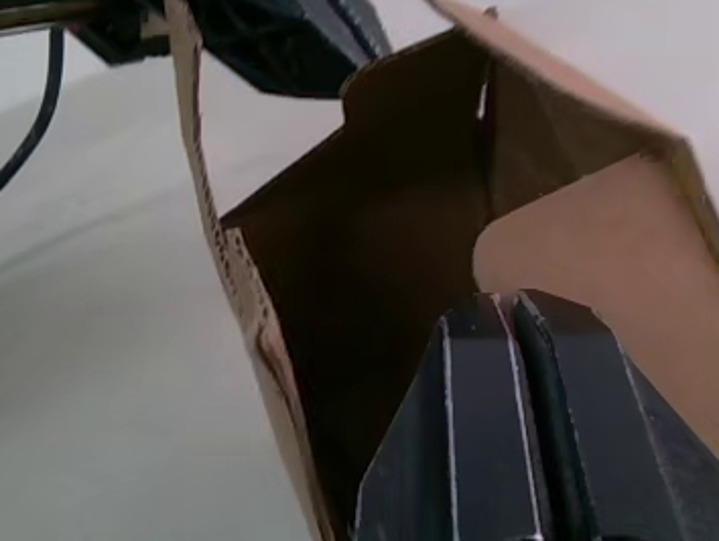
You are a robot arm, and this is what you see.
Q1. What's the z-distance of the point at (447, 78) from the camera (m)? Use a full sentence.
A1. The camera is separated from the point at (447, 78) by 0.145 m.

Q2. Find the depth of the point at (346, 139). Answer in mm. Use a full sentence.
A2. Seen from the camera, the point at (346, 139) lies at a depth of 158 mm.

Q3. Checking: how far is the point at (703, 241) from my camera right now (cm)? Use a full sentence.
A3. The point at (703, 241) is at a depth of 10.1 cm.

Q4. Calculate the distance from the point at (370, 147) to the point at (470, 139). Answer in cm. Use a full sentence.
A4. The segment joining the point at (370, 147) and the point at (470, 139) has a length of 2.0 cm.

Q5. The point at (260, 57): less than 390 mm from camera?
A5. yep

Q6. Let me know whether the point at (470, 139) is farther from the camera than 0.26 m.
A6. nope

